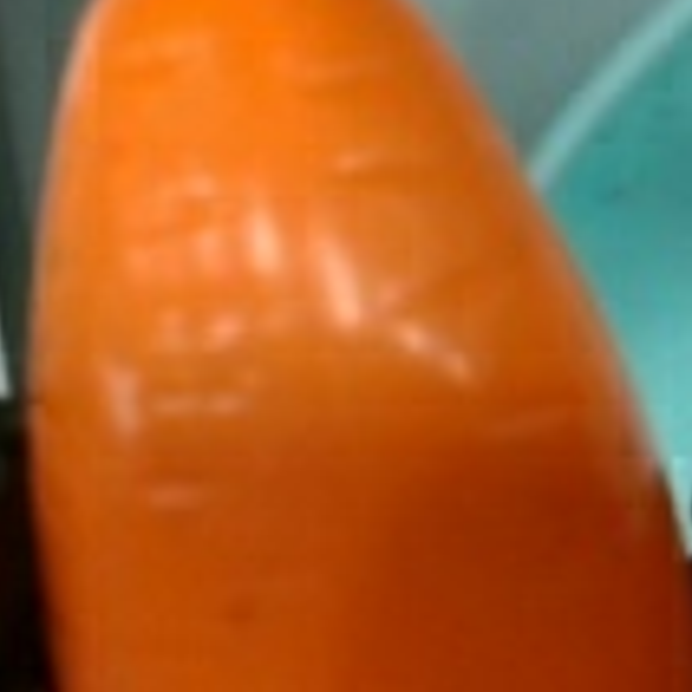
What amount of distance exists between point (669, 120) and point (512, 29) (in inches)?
1.09

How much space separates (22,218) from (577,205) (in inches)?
3.07

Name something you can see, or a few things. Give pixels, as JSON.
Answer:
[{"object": "carrot", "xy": [349, 394]}]

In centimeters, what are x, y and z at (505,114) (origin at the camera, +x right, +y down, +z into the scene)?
(2.2, -3.2, 13.6)

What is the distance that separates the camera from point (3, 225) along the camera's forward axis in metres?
0.144

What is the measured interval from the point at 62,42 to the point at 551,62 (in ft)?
0.222

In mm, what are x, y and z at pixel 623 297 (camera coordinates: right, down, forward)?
(36, -6, 129)

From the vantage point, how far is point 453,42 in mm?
135

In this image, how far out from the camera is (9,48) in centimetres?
14.1

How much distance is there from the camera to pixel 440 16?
13.5cm

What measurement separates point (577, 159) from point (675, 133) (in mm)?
12

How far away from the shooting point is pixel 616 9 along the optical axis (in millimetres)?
133

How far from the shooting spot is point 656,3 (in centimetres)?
13.2

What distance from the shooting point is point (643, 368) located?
5.23 inches

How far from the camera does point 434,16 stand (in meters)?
0.135
